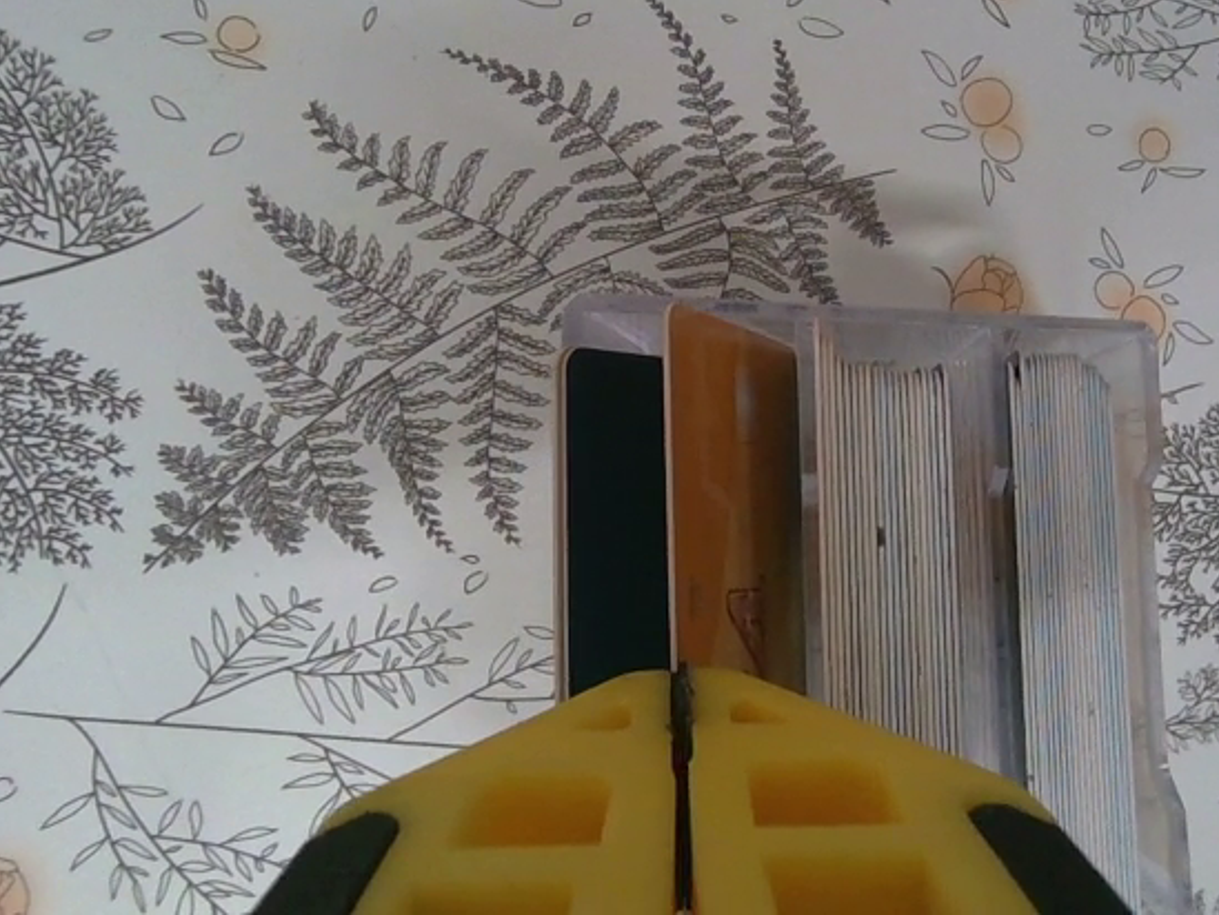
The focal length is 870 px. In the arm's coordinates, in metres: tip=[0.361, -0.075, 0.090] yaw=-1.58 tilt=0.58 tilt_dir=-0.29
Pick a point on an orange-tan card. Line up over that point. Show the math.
Orange-tan card: pixel (713, 503)
Where the gripper would land: (603, 612)
Error right in the picture ≈ 0.007 m
Error up in the picture ≈ 0.022 m
Picture right, in the arm's axes = (cos(yaw), sin(yaw)) = (cos(-1.58), sin(-1.58)) = (-0.009, -1.000)
Picture up, in the arm's axes = (-sin(yaw), cos(yaw)) = (1.000, -0.009)
Move = error right × picture right + error up × picture up = 0.007 × (-0.009, -1.000) + 0.022 × (1.000, -0.009) = (0.022, -0.007) m
New position = tip + move = (0.361, -0.075) + (0.022, -0.007) = (0.383, -0.082) m
Distance to move = √(0.022² + (-0.007)²) = 0.023 m
Lined up before moving (within 0.02 m)? 0.023 ≥ 0.02, so no
